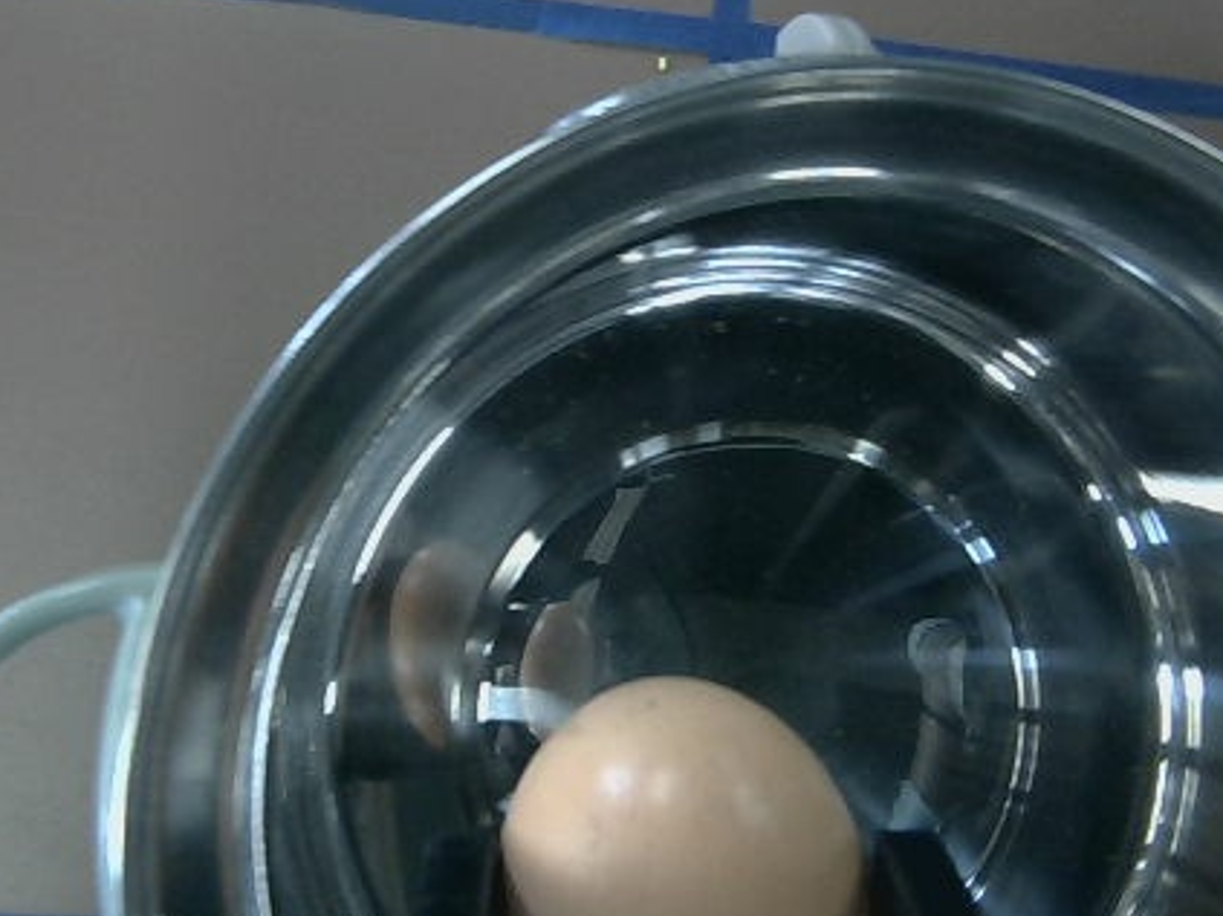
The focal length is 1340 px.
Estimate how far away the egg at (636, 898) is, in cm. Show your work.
Physical size: about 3.9 cm
Endpoints: (510, 898), (865, 898)
Apparent size = 865 - 510 = 355 px
Depth = focal length * physical size / apparent size = 1340 * 3.9 / 355 = 14.7 cm
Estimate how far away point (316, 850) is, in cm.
23.5
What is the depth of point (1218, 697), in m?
0.28
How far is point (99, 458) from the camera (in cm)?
32.7
